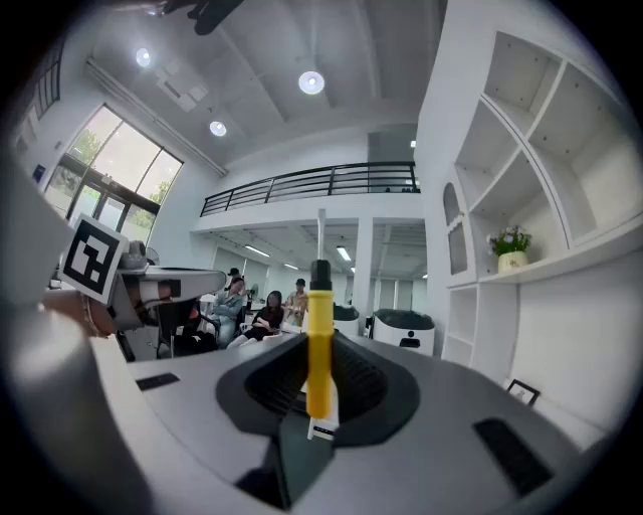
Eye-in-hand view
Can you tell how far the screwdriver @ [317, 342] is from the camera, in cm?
10.0 cm, roughly.

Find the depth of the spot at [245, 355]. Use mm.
Its depth is about 66 mm.

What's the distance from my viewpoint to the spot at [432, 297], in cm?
148.8 cm.

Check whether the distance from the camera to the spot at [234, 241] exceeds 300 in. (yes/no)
no

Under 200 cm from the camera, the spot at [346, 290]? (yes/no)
no

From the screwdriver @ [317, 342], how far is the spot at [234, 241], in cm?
My estimate is 591.0 cm.

